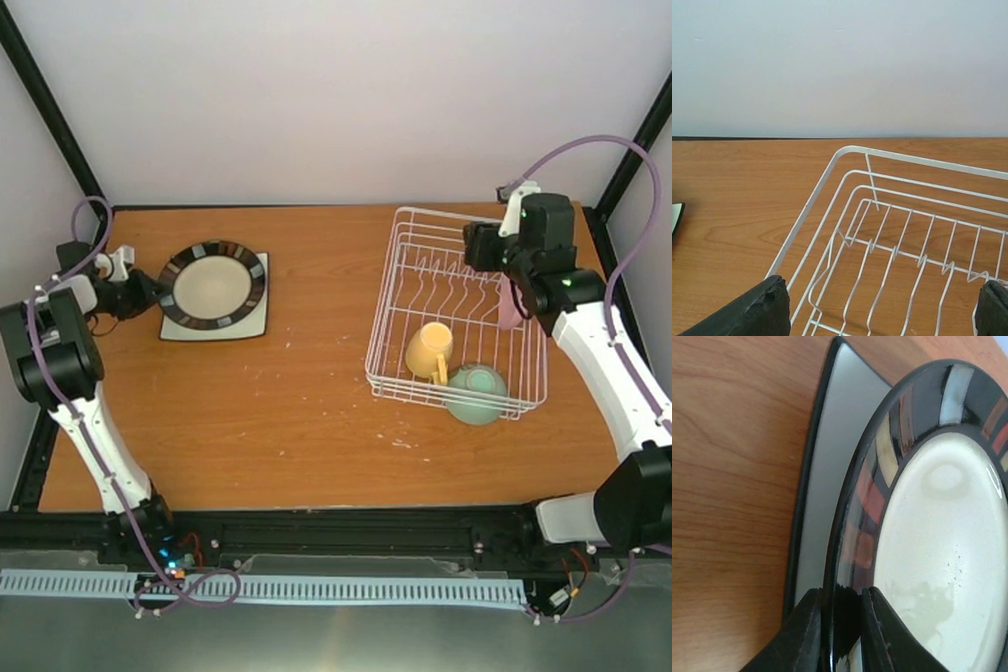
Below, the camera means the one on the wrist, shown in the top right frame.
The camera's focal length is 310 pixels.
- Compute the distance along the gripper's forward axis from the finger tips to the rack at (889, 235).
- I'd say 27.4 centimetres.
